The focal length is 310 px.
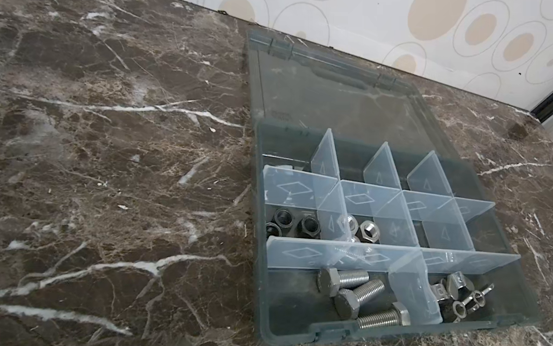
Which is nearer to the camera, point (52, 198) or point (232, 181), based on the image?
point (52, 198)

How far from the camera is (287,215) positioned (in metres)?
0.303

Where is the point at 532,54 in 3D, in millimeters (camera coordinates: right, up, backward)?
(553, 239, -613)

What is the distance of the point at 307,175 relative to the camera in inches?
11.05

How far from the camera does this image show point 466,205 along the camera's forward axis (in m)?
0.341

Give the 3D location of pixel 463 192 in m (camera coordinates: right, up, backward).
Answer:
(0.259, -0.024, -0.392)

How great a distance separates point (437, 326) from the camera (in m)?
0.234

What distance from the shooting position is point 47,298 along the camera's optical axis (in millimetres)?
227

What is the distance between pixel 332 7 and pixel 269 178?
14.96 inches

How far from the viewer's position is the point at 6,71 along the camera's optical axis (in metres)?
0.325

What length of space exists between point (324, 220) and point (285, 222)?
3.9 cm

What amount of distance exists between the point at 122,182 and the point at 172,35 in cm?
21.7

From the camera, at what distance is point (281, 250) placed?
9.52 inches

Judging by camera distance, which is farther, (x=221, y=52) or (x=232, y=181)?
(x=221, y=52)

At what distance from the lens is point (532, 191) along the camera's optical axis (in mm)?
488

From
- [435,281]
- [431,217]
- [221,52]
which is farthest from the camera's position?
[221,52]

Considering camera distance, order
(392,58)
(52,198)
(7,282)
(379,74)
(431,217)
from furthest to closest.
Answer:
1. (392,58)
2. (379,74)
3. (431,217)
4. (52,198)
5. (7,282)

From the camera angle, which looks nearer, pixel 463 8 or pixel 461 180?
pixel 461 180

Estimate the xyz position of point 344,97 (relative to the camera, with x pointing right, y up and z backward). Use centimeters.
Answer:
(10.7, 10.6, -46.8)

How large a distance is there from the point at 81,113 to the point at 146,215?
118 millimetres

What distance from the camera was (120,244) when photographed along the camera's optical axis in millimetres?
260

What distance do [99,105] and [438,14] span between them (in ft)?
1.822

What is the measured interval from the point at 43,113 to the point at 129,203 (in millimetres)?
114
